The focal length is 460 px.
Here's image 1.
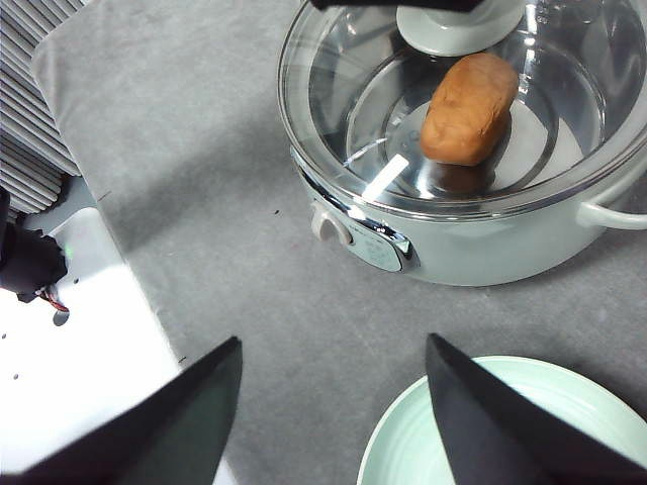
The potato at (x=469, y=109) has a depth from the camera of 30.9 cm.
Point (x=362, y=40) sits 37.1 cm from the camera.
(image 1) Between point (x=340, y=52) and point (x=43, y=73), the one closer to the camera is point (x=340, y=52).
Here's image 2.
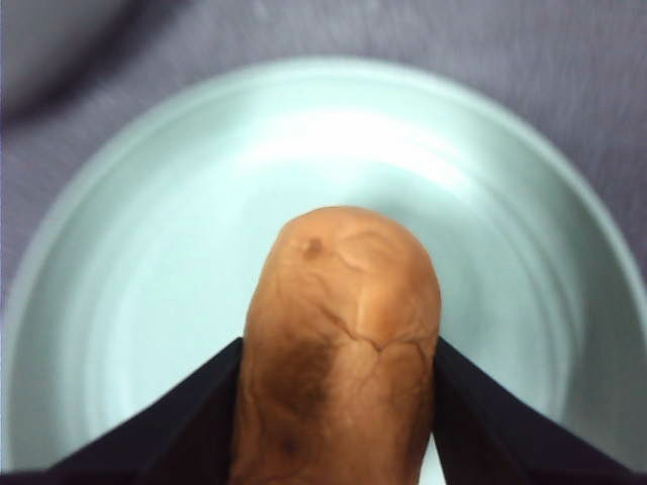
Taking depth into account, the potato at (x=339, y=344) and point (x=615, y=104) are 14.1 cm apart.
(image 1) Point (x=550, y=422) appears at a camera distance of 8.1 cm.
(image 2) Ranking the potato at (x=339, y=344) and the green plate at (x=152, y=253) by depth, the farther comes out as the green plate.
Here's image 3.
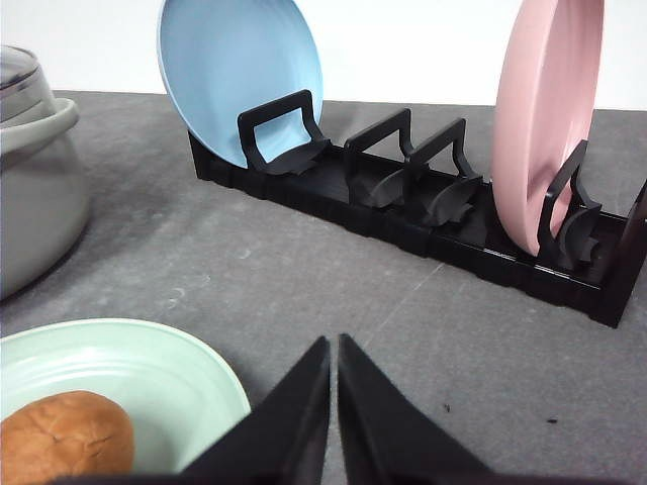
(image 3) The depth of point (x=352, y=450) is 9.4 cm.
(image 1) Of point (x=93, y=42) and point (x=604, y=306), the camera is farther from point (x=93, y=42).
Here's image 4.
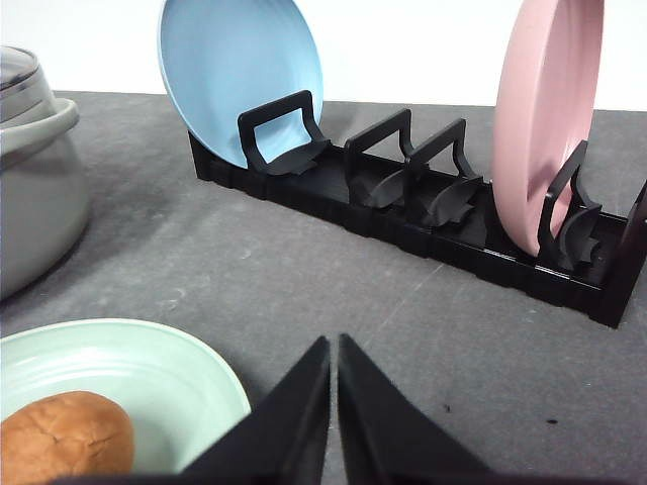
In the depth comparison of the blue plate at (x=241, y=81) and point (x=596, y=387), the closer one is point (x=596, y=387).
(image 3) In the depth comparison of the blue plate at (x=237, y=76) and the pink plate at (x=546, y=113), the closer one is the pink plate.
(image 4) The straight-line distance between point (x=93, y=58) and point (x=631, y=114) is 83.2 cm.
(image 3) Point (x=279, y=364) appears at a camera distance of 27.4 cm.
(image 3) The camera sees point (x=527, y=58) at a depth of 23.9 cm.
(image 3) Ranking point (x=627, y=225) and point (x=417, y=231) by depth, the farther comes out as point (x=417, y=231).
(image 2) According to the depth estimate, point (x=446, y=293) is 15.8 cm from the camera.
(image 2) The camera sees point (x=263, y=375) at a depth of 10.0 cm.
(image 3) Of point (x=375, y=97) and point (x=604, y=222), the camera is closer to point (x=604, y=222).
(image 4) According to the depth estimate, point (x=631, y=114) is 63.4 cm from the camera.
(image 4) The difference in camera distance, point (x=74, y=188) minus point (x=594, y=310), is 4.8 cm.
